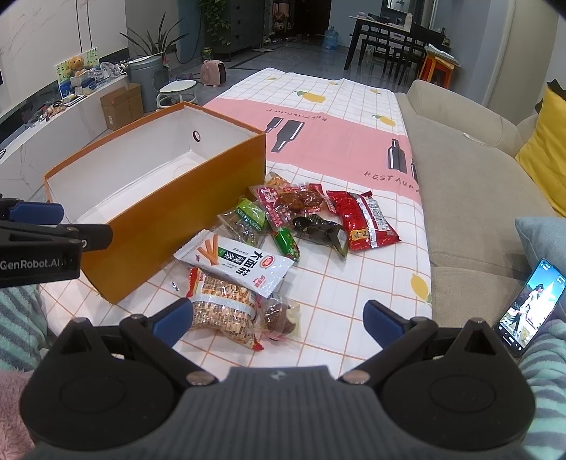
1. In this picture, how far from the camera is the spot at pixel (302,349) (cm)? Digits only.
27.8
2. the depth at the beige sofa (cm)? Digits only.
52.1
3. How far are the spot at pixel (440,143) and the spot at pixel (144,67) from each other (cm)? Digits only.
175.5
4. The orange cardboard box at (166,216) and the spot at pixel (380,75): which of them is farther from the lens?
spot at pixel (380,75)
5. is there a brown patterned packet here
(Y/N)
Y
